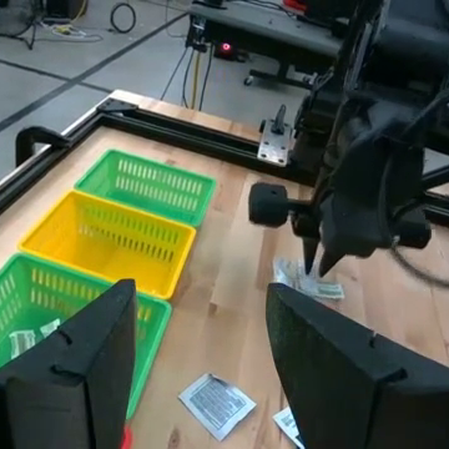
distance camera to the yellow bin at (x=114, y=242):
0.484 metres
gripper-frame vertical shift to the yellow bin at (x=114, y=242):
0.126 metres down
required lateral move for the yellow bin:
Left
